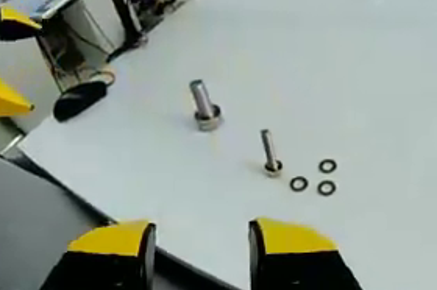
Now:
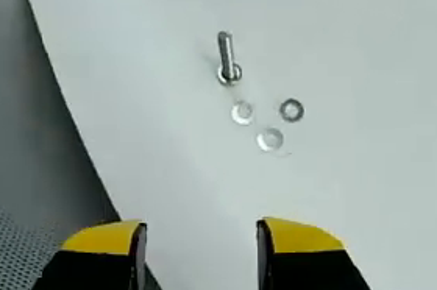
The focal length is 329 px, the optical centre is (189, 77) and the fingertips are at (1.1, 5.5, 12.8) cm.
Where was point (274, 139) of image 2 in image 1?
[329, 188]
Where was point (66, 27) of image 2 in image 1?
[117, 190]
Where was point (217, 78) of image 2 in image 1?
[266, 174]
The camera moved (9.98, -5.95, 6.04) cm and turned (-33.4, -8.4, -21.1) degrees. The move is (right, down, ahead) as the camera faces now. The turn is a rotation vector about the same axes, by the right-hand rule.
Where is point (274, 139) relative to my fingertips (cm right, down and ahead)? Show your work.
In image 1: (329, 188)
Lens distortion: too large to triangulate
Depth ≈ 23.5 cm
Right of the camera ≈ 6.2 cm
Down from the camera ≈ 4.6 cm
Offset = (right, down, depth) - fingertips = (6.2, 4.6, 23.5) - (1.1, 5.5, 12.8) = (5.1, -0.9, 10.7) cm
If I closed now, would that point be between the fingertips? no
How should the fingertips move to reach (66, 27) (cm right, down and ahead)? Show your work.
In image 1: (117, 190)
Lens distortion: small
Corrected for the turn = (117, 190) rotated by (33.4, 8.4, 21.1) degrees = (168, -28)
Disparity in x = 168 - 66 = 102 px
Pixels from centre = 168 - 189 = -21 px
Depth = (focal length * move right - pixels from centre * move ahead) / disparity = (329 * 9.98 - (-21) * 6.04) / 102 = (3283.42 - (-126.84)) / 102 = 3410.26 / 102 = 33.4 cm
Right of the camera ≈ -13.3 cm
Down from the camera ≈ -5.4 cm
Offset = (right, down, depth) - fingertips = (-13.3, -5.4, 33.4) - (1.1, 5.5, 12.8) = (-14.4, -10.9, 20.6) cm
If I closed now, would that point be between the fingertips? no
